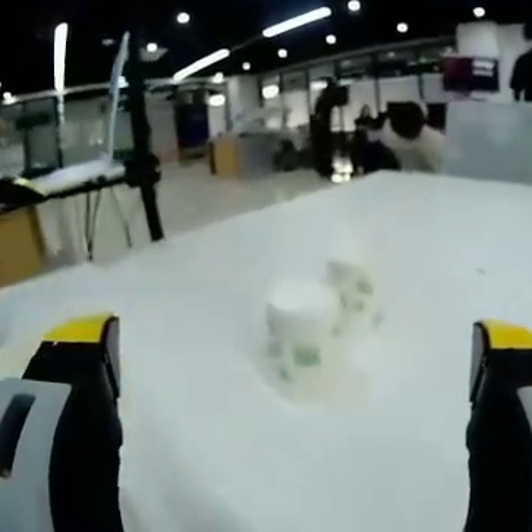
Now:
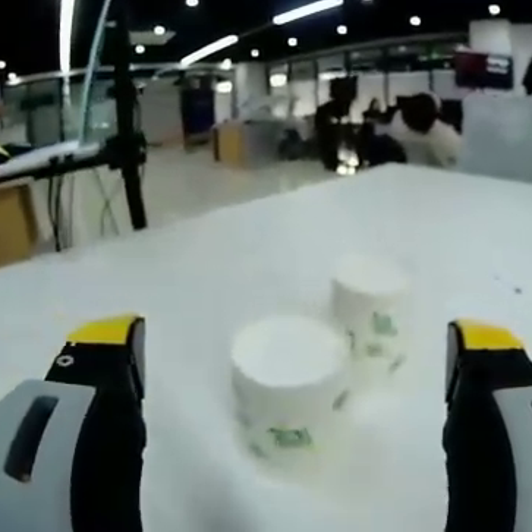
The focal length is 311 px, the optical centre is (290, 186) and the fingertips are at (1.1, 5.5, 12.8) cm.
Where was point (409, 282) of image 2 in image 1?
[399, 278]
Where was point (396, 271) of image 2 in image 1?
[386, 268]
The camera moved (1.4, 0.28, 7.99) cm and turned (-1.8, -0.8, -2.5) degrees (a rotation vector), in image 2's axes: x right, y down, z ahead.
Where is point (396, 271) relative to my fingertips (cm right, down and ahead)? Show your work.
Same point in image 1: (386, 268)
Lens distortion: small
With the camera's turn undone = (386, 268) rotated by (1.8, 0.8, 2.5) degrees = (387, 262)
Parallax in x = 387 - 396 = -9 px, too small to triangulate
Depth by eye ~ 17.8 cm
Right of the camera ~ 6.5 cm
Down from the camera ~ 5.3 cm
Offset = (right, down, depth) - fingertips = (6.5, 5.3, 17.8) - (1.1, 5.5, 12.8) = (5.4, -0.2, 5.0) cm
Between the fingers? no
